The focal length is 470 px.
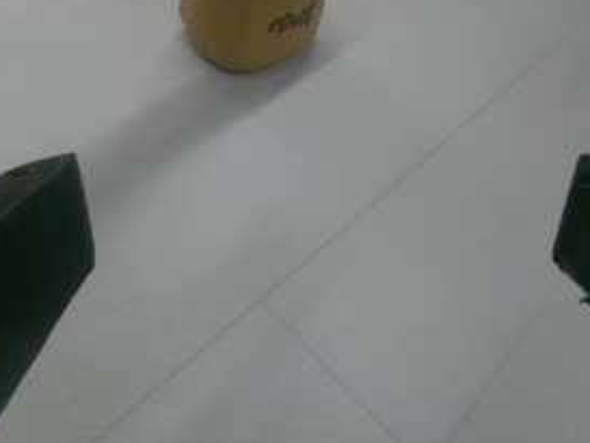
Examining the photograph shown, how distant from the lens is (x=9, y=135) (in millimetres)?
230

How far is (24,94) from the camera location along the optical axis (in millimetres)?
245

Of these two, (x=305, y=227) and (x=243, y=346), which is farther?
(x=305, y=227)

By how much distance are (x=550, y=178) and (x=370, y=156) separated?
0.351 feet

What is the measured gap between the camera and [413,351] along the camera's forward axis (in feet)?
0.67

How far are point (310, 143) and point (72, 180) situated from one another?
0.19m

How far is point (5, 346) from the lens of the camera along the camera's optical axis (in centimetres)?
6.5

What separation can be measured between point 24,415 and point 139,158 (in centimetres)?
12.3

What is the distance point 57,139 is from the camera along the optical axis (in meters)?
0.23

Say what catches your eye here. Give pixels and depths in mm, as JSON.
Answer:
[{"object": "cup", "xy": [256, 7], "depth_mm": 238}]

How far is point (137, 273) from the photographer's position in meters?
0.20

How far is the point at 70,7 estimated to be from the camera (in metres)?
0.29

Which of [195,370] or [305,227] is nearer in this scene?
[195,370]

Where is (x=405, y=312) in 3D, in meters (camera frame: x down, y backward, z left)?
(0.041, -0.212, -0.050)

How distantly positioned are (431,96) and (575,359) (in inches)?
6.61

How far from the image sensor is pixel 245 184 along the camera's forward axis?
236 mm

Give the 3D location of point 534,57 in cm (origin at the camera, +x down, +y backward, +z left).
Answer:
(-11.7, -33.1, -17.1)

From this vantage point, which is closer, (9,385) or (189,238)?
(9,385)
